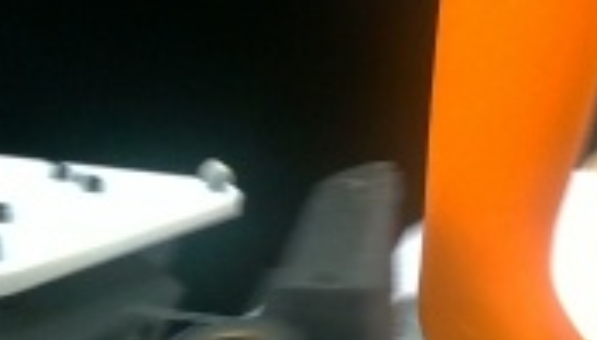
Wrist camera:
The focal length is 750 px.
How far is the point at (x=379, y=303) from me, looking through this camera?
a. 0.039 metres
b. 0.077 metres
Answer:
b
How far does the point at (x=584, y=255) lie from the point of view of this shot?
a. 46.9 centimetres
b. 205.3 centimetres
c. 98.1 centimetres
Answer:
a
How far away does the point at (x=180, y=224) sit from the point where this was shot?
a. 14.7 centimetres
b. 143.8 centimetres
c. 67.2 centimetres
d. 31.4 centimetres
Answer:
a
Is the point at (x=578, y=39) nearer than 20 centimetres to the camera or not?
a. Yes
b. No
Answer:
a
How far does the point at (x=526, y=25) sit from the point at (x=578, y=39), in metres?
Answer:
0.006 metres
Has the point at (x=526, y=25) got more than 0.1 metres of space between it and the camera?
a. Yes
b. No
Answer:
b
